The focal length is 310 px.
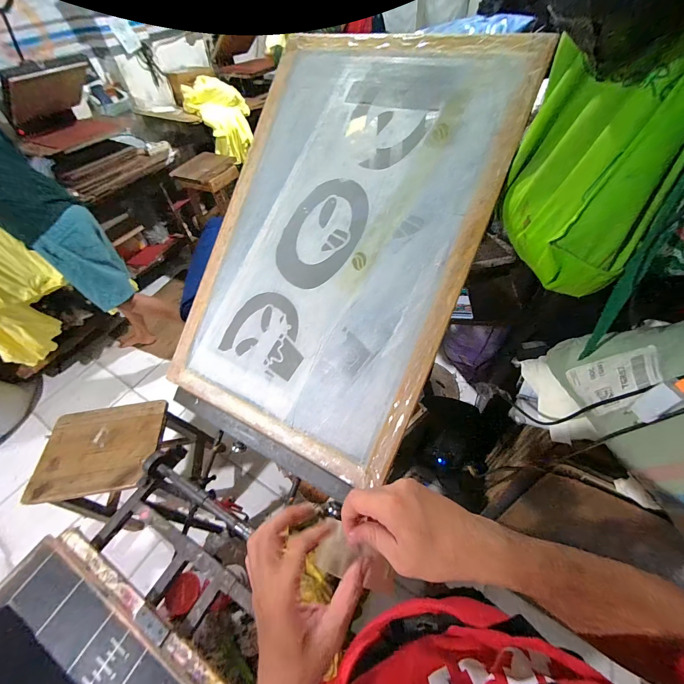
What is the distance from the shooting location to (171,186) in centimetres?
230.3

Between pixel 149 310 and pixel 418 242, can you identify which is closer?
pixel 418 242

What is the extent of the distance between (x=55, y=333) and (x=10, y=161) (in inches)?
34.34

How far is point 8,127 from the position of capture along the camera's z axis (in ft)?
5.983

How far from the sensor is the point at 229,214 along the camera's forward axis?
722 mm

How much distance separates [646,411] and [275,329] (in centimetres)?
64.8

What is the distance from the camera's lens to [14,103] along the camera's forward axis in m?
1.623

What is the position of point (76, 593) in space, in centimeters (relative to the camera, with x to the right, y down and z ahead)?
(-52.3, 49.6, 60.3)

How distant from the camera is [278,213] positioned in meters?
0.680

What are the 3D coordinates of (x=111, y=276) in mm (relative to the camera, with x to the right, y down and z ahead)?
(-1141, -323, 1514)

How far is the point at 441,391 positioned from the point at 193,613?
1338 mm

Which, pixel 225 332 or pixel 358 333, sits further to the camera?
pixel 225 332

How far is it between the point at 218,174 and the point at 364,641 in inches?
89.68

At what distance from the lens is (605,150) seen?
0.382m

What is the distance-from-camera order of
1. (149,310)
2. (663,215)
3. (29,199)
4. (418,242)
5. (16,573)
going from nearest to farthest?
(663,215) → (418,242) → (16,573) → (29,199) → (149,310)

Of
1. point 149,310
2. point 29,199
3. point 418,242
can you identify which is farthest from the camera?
point 149,310

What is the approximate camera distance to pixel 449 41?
58.0cm

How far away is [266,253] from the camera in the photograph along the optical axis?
685mm

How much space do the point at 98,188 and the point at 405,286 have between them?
2111 millimetres

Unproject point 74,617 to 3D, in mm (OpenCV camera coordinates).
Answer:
(-511, 527, 583)

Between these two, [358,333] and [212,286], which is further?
[212,286]

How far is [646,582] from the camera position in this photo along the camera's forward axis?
0.261m

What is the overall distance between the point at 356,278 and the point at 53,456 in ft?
3.796
